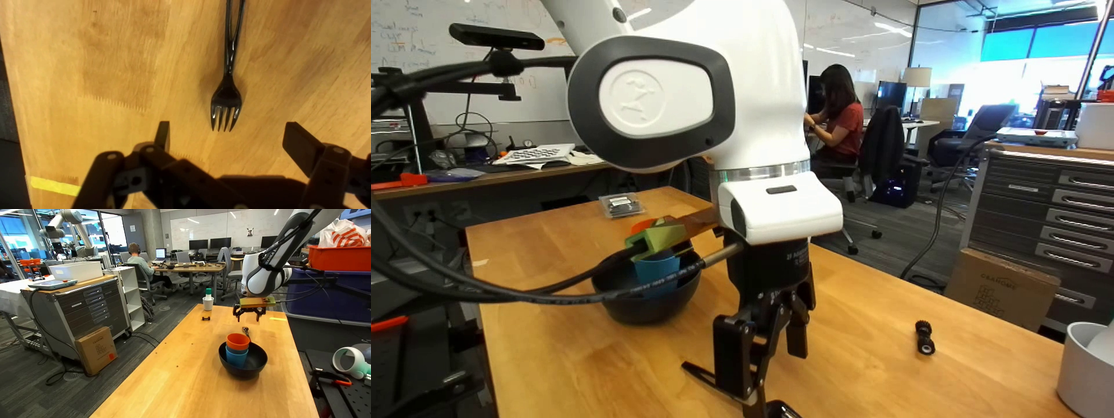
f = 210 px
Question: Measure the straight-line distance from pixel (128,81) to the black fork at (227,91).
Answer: Around 95 millimetres.

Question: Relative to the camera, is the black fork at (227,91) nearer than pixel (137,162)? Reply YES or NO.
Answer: NO

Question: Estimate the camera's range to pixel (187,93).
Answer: Roughly 210 millimetres.

